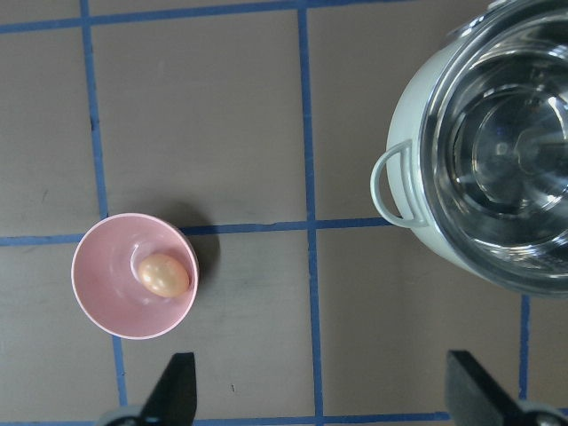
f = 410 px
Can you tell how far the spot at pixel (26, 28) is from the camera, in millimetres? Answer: 457 mm.
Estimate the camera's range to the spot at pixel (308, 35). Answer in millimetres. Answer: 443 mm.
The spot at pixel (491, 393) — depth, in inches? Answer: 4.5 in.
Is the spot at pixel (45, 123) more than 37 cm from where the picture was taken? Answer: Yep.
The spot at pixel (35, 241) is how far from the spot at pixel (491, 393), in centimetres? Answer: 51.6 cm.
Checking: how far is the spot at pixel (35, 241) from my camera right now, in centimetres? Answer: 48.7 cm.
